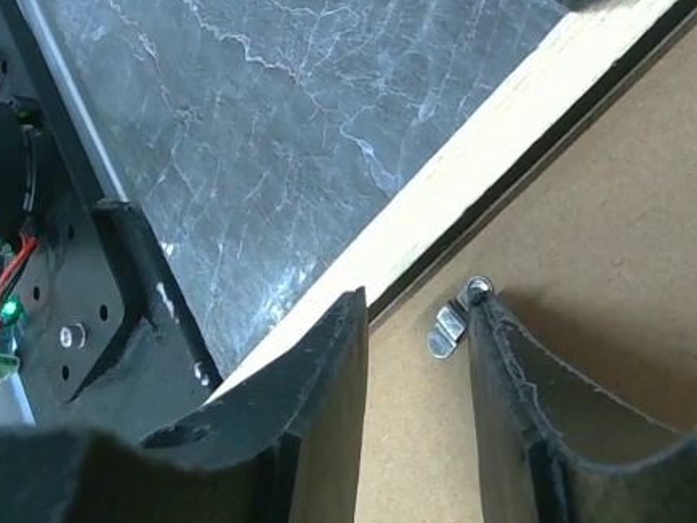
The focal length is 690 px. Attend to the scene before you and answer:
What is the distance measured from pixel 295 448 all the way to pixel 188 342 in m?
0.189

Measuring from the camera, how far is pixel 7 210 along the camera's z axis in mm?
292

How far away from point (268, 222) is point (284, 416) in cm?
14.3

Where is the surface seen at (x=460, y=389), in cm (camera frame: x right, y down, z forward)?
(2.6, 2.9, 15.8)

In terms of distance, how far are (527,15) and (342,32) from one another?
0.060 meters

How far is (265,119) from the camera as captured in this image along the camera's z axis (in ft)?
0.723

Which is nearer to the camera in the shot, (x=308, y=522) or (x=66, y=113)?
(x=308, y=522)

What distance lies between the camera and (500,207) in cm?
14.8

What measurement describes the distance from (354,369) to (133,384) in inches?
7.19

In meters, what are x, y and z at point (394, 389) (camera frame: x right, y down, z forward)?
(0.012, 0.031, 0.172)

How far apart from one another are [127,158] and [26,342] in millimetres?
104

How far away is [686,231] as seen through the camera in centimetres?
12.1

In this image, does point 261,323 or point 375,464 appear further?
point 261,323

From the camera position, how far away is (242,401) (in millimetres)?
89

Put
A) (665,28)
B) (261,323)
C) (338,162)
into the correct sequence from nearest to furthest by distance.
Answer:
(665,28) → (338,162) → (261,323)

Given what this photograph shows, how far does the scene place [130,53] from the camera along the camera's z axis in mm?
276

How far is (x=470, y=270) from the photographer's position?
0.155 meters

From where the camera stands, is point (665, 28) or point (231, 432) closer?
point (231, 432)

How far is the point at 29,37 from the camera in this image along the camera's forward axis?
33.0cm

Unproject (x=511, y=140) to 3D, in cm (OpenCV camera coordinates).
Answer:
(3.3, -2.4, 13.6)

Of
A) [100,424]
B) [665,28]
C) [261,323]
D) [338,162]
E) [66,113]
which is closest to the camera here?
[665,28]

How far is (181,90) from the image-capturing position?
0.829 feet
